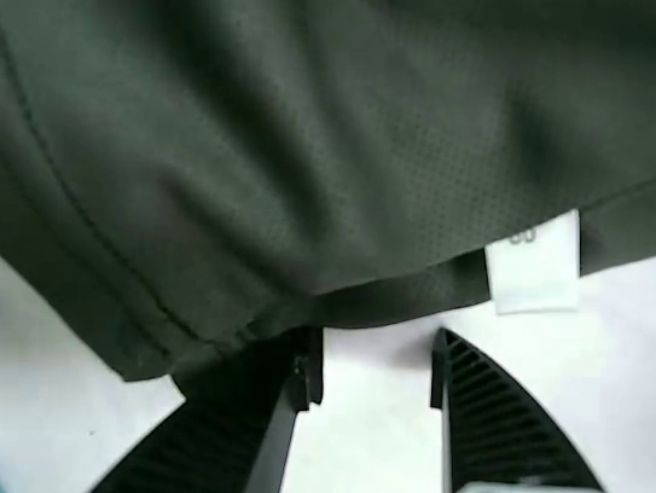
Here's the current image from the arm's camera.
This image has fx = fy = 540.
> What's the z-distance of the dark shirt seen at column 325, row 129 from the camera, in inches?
Roughly 3.8 in from the viewpoint.
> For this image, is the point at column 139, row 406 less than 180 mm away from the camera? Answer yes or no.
Yes
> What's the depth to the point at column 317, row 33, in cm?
Depth: 9.3 cm.
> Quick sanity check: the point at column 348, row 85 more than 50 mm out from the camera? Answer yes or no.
Yes
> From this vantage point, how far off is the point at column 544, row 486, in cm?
7.8 cm, roughly.
